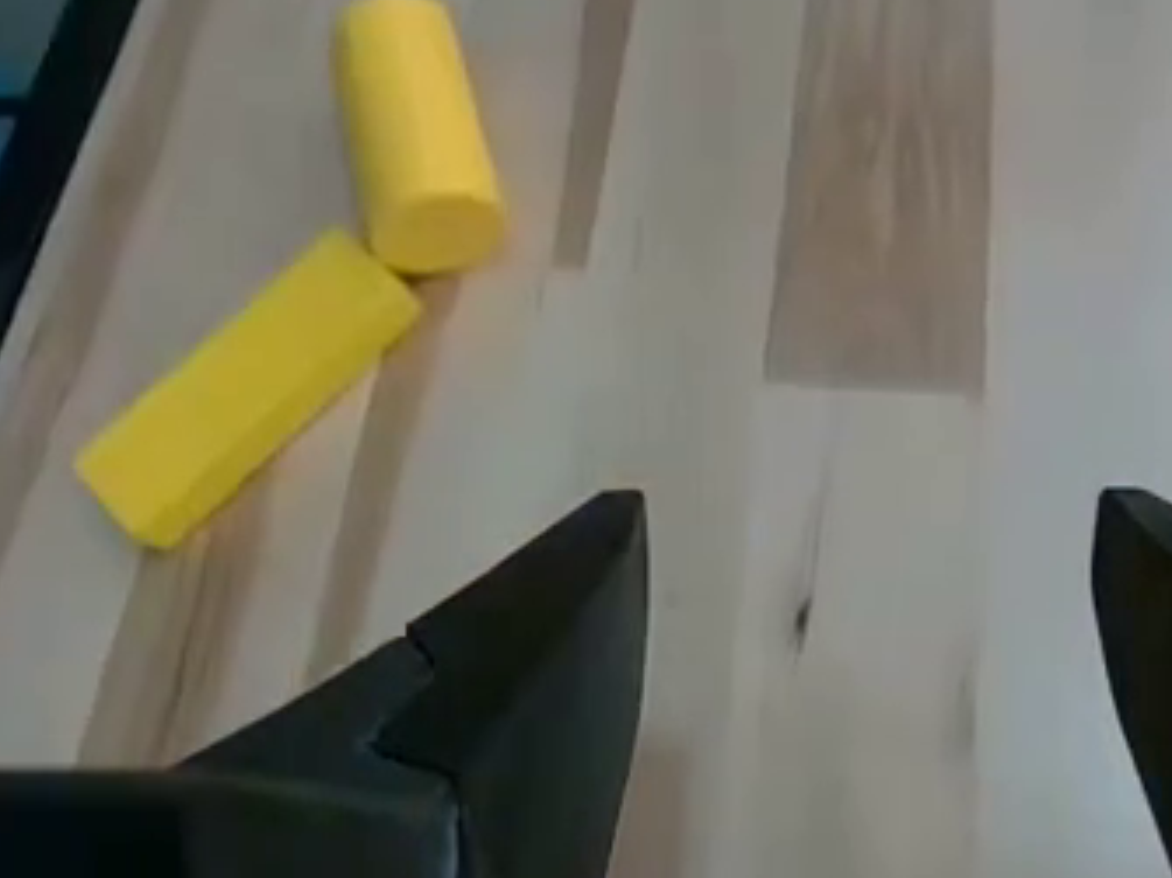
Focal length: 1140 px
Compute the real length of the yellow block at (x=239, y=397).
7.3 cm
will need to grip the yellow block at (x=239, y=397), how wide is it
2.8 cm
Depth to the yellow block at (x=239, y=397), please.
23.9 cm
